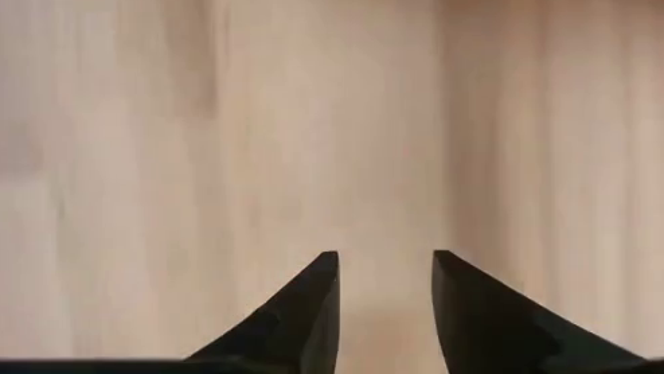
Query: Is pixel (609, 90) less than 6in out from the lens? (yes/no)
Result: no
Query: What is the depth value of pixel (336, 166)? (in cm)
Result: 23cm
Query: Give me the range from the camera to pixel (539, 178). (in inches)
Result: 9in
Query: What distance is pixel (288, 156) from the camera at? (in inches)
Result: 9in
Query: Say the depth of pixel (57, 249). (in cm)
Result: 25cm
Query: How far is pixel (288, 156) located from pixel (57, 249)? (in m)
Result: 0.14m
